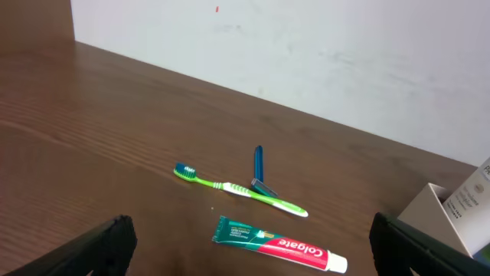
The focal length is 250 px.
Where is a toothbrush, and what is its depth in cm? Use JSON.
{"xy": [184, 172], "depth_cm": 32.8}
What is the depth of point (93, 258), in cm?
7.1
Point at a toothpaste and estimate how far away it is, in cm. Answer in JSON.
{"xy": [235, 234], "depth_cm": 26.8}
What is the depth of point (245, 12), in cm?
53.0
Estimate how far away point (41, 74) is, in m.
0.462
